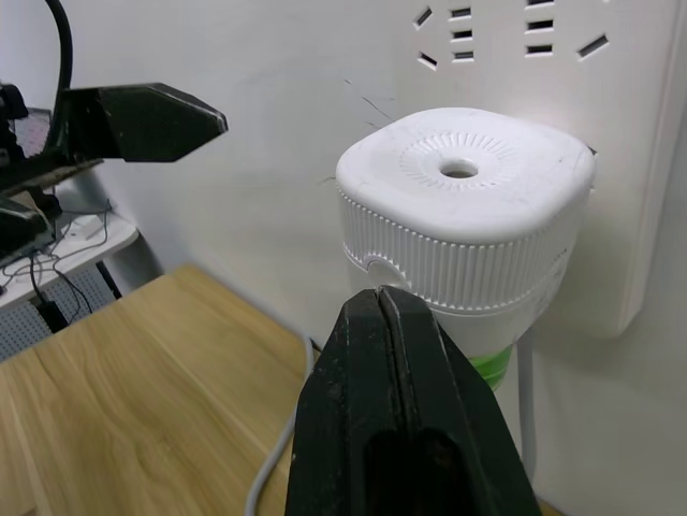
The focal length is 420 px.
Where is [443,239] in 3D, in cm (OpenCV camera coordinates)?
(2.1, -0.4, 8.6)

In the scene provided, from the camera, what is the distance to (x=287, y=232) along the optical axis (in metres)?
0.35

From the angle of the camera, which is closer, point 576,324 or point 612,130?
point 612,130

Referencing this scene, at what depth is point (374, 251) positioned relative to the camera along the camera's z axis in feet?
0.34

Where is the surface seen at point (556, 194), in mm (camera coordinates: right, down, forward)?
(46, -14, 89)

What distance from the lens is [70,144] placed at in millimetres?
171

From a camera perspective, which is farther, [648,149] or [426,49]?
[426,49]

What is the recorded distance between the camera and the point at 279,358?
42.1cm

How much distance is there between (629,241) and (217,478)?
321mm

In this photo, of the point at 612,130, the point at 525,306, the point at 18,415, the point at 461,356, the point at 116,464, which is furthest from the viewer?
the point at 18,415

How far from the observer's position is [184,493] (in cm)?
31.6

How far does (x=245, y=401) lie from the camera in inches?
15.05

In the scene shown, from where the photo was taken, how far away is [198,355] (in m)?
0.44

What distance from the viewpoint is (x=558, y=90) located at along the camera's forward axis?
0.404ft

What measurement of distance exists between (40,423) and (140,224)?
44.7 cm

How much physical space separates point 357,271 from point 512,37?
3.33 inches

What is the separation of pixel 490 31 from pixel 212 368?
1.288 feet

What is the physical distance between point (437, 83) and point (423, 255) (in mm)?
84

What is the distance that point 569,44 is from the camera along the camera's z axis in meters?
0.12

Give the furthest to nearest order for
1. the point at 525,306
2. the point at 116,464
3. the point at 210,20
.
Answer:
the point at 116,464, the point at 210,20, the point at 525,306

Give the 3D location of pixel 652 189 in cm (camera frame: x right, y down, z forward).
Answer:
(9.1, -2.1, 12.1)

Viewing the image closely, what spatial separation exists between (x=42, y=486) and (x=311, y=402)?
0.40 m

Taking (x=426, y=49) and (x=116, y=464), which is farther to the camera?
(x=116, y=464)
